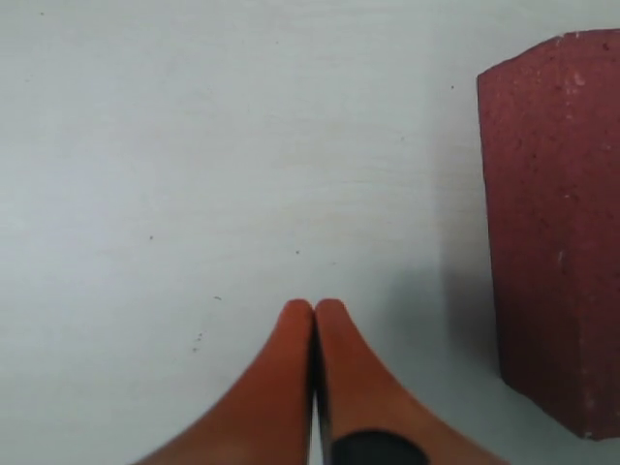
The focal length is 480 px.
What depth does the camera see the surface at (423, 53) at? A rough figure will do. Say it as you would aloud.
Eighteen centimetres

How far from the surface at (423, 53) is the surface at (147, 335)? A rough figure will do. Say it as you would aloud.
Fifteen centimetres

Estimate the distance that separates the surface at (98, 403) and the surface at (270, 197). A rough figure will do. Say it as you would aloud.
Ten centimetres

